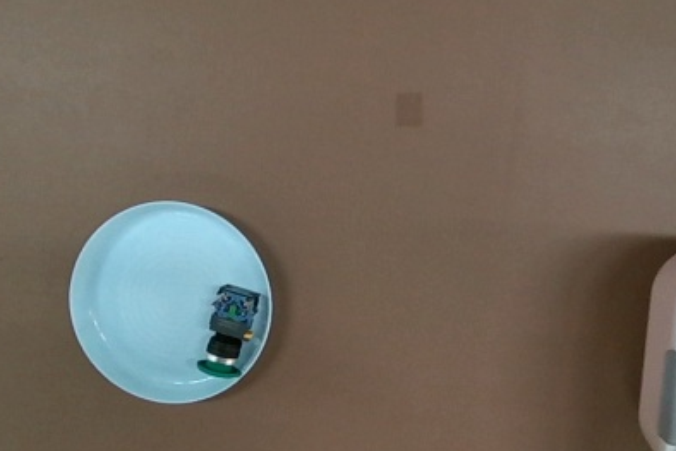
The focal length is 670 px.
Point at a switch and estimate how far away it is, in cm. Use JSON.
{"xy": [229, 328], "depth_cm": 58.4}
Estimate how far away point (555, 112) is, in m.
0.582
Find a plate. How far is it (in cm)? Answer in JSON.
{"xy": [134, 316], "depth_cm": 61.5}
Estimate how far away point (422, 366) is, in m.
0.612
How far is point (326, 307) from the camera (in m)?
0.610
